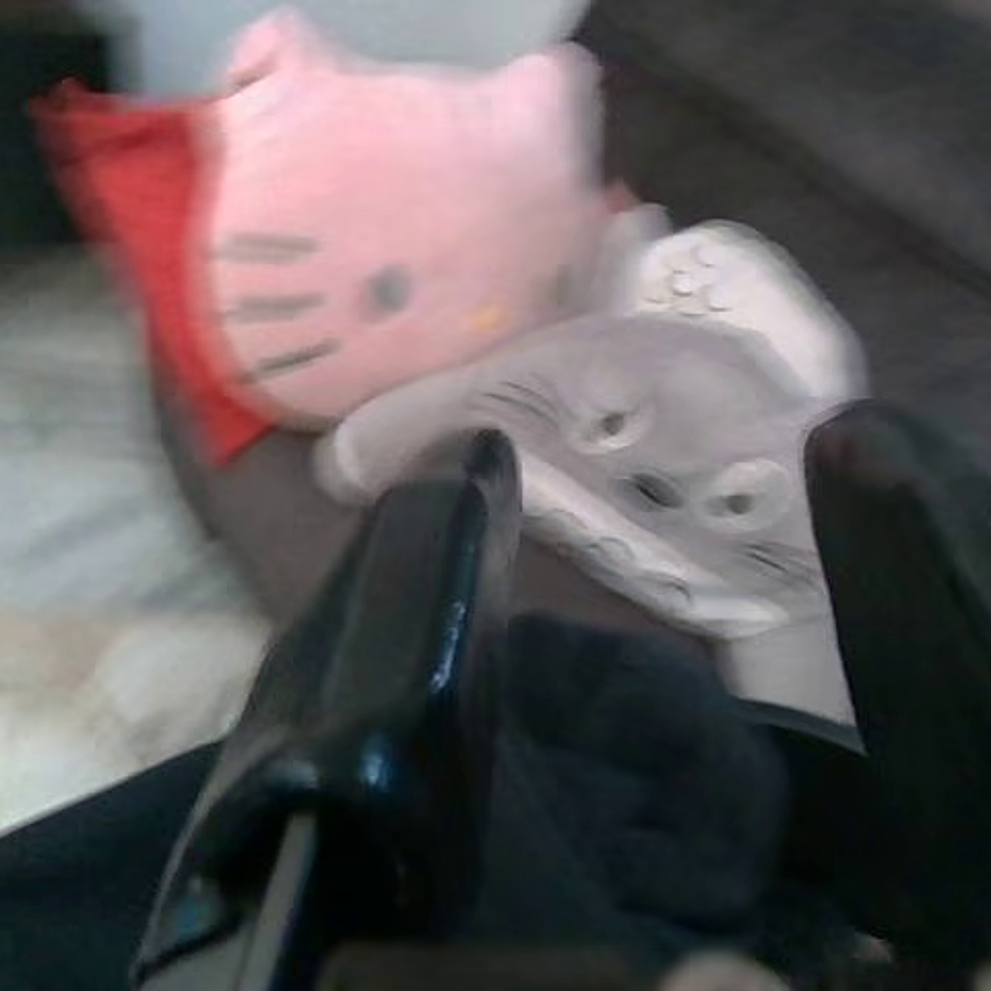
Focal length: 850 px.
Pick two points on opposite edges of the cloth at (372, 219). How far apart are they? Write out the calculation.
Actual size ≈ 39.4 cm
Opposite edges: (207, 217), (604, 224)
Apparent size = sqrt((604 - 207)^2 + (224 - 217)^2) = 397 px
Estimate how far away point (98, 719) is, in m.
1.013
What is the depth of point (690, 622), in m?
0.742
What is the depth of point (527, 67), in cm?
85.6
